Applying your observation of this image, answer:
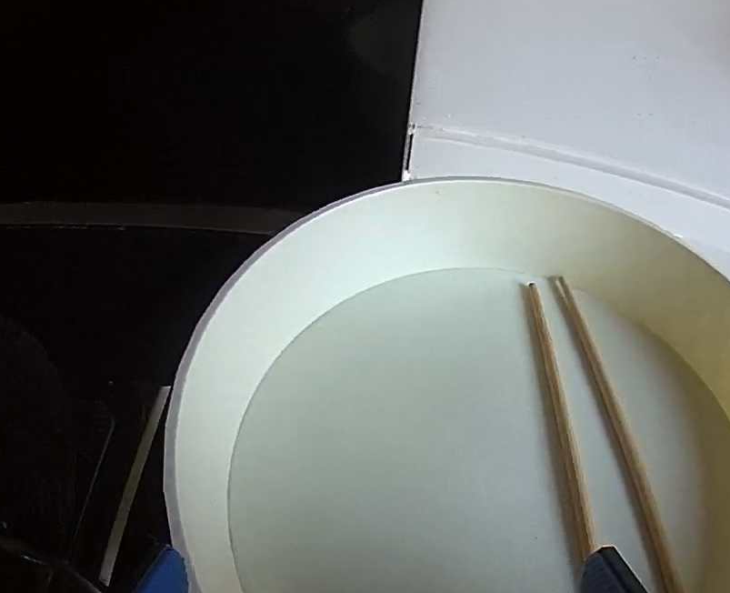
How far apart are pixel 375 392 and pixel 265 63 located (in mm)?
190

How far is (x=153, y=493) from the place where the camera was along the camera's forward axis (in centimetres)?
23.6

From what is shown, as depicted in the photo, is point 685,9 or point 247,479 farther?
point 685,9

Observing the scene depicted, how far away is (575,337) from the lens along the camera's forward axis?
0.925 ft

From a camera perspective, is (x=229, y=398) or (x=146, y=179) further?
(x=146, y=179)

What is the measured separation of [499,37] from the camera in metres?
0.341

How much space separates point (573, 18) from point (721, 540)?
32.1cm

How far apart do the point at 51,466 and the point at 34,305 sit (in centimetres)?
16.5

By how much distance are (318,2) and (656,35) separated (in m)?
0.223

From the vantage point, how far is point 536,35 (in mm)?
334

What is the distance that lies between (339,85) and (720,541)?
30.6 centimetres

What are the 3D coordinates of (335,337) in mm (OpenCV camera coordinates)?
(-14, 20, 274)

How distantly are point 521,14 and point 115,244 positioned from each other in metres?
0.309

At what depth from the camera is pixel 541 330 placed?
282mm

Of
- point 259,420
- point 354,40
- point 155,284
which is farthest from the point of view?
point 155,284

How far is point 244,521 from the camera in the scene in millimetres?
206

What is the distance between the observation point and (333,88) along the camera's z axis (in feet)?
0.984

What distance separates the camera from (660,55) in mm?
322

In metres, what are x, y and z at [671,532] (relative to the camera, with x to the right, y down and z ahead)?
(0.140, 0.101, 0.209)

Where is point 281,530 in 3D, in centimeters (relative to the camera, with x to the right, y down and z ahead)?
(-3.4, 9.1, 20.4)

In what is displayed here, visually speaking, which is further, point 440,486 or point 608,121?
point 608,121

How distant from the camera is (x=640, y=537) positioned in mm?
206

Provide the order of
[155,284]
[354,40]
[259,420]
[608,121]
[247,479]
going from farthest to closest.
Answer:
[608,121]
[155,284]
[354,40]
[259,420]
[247,479]
